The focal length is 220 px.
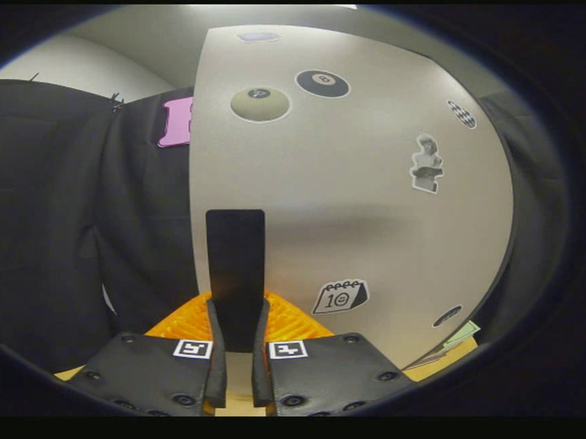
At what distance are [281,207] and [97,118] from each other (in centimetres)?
57.3

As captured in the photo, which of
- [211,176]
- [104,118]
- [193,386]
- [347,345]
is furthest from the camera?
[104,118]

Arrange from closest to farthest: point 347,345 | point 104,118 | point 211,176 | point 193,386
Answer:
point 193,386 → point 347,345 → point 211,176 → point 104,118

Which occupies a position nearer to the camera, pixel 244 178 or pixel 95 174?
pixel 244 178

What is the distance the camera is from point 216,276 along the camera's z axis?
0.120 meters

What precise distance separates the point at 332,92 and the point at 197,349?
0.675 ft

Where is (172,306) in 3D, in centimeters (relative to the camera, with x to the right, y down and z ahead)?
(-24.6, 21.2, 38.9)

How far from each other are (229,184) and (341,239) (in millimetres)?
88

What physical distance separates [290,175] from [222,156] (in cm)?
4.9

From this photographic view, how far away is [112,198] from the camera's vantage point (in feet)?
1.168

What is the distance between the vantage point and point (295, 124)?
0.148 metres

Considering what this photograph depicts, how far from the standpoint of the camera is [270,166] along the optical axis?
146 mm

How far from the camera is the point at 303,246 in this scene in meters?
0.152

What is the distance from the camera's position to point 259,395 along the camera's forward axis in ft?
0.166

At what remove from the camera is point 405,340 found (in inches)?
6.99

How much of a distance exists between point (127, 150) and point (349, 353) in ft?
1.919

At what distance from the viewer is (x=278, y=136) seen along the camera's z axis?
5.75 inches

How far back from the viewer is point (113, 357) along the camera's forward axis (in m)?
0.044

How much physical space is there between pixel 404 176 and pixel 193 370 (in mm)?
188

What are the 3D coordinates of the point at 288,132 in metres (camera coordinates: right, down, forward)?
(0.000, -0.069, 0.147)

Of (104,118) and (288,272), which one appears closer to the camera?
(288,272)

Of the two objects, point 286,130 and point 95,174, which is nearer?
point 286,130

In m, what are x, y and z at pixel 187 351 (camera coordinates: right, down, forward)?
(-0.036, 0.056, 0.061)
